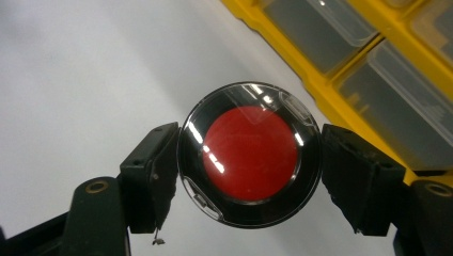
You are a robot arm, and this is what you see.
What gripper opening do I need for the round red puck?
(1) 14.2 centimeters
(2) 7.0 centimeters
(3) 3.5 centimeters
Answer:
(3)
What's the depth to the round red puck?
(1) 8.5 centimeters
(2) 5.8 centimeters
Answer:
(1)
